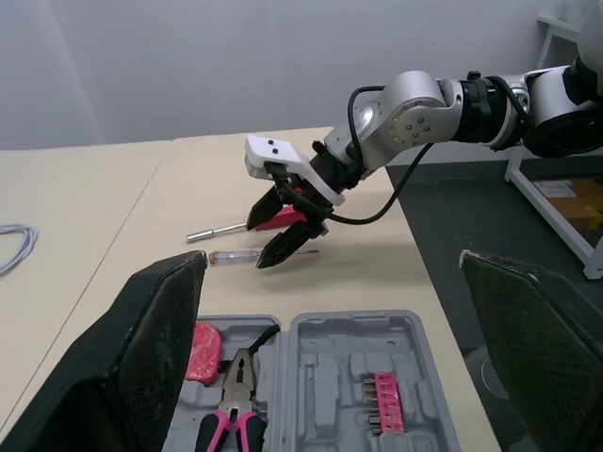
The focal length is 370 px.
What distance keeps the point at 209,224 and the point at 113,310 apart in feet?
1.429

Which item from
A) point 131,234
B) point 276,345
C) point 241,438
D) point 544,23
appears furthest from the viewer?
point 544,23

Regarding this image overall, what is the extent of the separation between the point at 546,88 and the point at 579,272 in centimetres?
128.5

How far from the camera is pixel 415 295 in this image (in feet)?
1.231

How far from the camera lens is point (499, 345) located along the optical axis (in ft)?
0.276

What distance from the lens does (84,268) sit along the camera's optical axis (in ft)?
1.461

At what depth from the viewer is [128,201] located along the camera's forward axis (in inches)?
22.03

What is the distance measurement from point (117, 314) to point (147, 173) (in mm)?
612

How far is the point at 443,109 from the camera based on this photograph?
1.048 ft

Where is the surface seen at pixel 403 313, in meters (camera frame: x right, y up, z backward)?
(0.092, -0.077, -0.340)

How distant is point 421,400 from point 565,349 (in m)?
0.247

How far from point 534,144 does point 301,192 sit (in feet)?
0.699

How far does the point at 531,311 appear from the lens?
0.072 metres

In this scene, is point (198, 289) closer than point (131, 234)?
Yes

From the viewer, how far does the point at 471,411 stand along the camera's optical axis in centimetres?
28.2

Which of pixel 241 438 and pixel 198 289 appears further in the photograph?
pixel 241 438

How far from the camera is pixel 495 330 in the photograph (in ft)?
0.282

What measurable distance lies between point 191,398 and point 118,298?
25.6 cm

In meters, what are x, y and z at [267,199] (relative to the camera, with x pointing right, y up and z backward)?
(-0.039, 0.033, -0.408)

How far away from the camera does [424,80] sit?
12.74 inches

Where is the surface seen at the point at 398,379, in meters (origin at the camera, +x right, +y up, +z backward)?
(0.076, -0.121, -0.296)

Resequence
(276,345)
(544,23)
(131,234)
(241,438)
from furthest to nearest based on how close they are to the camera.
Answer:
(544,23) > (131,234) > (276,345) > (241,438)

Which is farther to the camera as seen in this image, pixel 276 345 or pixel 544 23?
pixel 544 23
